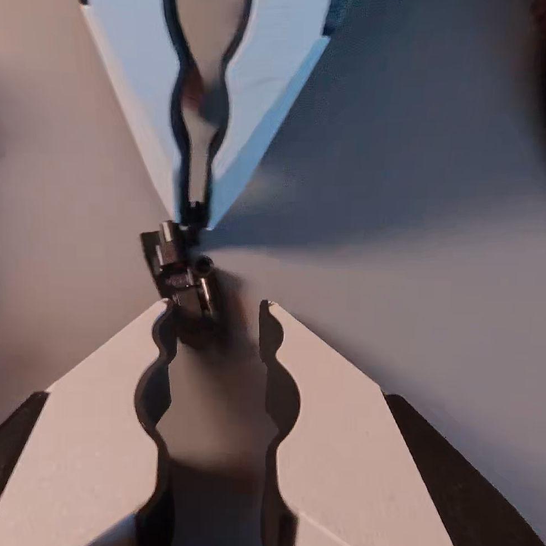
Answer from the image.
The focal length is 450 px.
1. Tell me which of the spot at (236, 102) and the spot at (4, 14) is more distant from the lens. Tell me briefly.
My answer is the spot at (4, 14).
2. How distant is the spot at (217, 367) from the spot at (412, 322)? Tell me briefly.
I get 7.2 cm.
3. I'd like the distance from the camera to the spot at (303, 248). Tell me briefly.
About 17.2 cm from the camera.
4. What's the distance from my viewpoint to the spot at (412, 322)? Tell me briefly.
16.8 cm or so.
